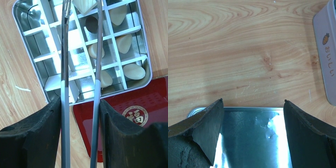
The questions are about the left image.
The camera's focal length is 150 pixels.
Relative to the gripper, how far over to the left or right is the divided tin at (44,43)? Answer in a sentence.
Measured left/right from the fingertips, the divided tin at (44,43) sits 7.4 cm left.
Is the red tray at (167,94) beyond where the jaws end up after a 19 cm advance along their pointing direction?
No
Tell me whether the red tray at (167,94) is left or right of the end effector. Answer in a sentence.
Aligning the TCP with the red tray at (167,94) requires a shift to the right.
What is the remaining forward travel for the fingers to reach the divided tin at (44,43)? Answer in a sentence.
The forward distance from the fingertips along the gripper's axis to the divided tin at (44,43) is 15.7 cm.
